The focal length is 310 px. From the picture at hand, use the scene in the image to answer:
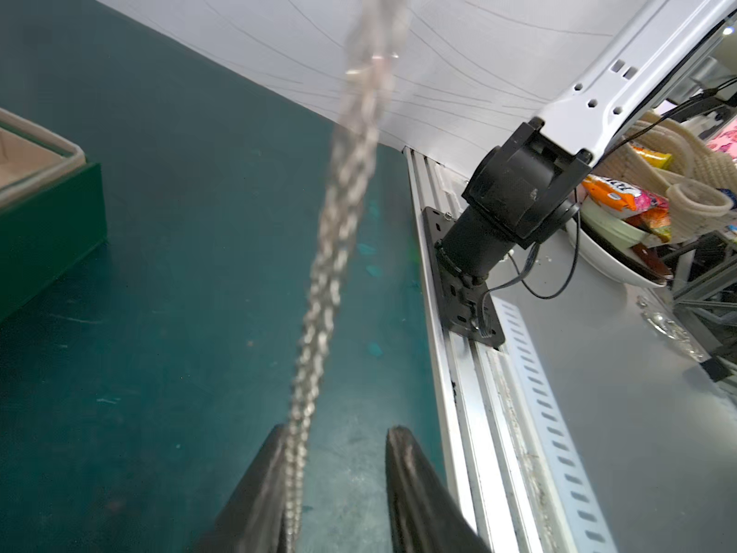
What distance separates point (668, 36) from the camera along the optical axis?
265 millimetres

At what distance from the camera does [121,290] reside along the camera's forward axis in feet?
0.590

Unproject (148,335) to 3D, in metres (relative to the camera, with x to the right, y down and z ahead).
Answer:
(-0.129, 0.032, 0.172)

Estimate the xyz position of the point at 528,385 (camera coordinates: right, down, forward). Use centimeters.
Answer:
(14.7, 9.4, 30.4)

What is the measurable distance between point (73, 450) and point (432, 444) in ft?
0.648

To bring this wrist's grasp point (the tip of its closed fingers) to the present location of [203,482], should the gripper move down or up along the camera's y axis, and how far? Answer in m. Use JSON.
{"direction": "down", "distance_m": 0.044}

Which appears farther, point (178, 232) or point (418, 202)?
point (418, 202)

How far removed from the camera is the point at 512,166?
0.294m

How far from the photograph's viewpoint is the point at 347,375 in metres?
0.219

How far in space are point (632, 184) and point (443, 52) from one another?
40.1cm

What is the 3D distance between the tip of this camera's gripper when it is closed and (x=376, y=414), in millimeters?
121

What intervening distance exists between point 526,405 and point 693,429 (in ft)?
0.856

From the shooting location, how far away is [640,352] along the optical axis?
46.3cm

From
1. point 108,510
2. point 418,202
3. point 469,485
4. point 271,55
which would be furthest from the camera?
point 271,55

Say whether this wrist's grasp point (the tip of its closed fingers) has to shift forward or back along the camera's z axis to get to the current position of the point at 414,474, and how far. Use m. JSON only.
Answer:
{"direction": "back", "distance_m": 0.022}

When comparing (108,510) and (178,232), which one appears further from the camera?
(178,232)

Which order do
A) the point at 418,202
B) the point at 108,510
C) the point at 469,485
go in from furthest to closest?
the point at 418,202
the point at 469,485
the point at 108,510

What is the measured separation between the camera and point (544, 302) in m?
0.428

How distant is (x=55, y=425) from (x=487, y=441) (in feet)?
0.853

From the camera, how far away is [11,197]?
0.406 ft

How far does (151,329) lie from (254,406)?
0.075 metres

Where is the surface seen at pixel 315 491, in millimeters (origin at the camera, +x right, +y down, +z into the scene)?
(-29, 106, 165)

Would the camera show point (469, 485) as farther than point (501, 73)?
No

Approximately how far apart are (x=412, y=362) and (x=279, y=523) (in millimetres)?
186

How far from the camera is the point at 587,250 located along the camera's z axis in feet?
1.944

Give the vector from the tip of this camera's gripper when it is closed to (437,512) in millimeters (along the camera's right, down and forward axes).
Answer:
(22, -4, -32)

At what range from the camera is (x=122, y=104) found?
0.294 meters
